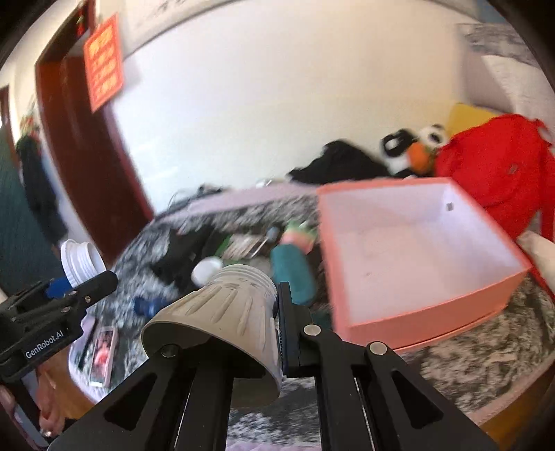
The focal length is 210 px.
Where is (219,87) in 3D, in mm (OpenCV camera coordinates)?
(-212, -586, 683)

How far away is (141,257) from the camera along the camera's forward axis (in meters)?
0.607

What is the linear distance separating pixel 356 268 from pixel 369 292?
0.065 metres

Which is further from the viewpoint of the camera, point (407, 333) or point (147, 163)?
point (147, 163)

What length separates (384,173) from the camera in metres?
0.711

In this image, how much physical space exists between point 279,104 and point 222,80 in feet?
0.835

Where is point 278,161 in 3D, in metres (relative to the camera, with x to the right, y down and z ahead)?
(0.025, -0.305, 0.849)

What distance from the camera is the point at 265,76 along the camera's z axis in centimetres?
64.2

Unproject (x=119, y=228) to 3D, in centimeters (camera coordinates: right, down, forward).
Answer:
(-141.6, -5.6, 160.3)

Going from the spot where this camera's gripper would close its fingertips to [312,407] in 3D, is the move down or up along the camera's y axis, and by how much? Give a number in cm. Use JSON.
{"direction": "down", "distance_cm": 20.3}

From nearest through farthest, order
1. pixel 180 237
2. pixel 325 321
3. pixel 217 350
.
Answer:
pixel 217 350 → pixel 325 321 → pixel 180 237

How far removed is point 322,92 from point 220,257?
2.246ft

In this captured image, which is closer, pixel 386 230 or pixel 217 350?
pixel 217 350

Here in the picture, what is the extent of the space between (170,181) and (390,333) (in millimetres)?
1075

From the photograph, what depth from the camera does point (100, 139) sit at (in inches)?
43.73

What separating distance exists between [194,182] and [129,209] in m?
0.974

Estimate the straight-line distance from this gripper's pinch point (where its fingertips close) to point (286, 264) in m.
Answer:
0.282

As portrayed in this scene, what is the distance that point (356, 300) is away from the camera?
0.343 m

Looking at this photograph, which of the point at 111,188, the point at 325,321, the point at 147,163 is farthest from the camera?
the point at 111,188

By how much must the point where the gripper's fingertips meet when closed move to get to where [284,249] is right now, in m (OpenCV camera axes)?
(0.024, -0.004, 0.318)

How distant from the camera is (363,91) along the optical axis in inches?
24.36

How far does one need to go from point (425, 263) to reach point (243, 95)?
0.816 metres

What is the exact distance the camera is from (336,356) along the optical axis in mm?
63

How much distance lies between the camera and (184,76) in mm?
653

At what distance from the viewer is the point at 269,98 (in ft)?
2.288

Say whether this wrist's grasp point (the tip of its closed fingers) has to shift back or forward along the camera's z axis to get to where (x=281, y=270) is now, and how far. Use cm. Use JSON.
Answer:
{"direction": "forward", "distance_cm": 27.1}

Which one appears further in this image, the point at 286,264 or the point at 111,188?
the point at 111,188
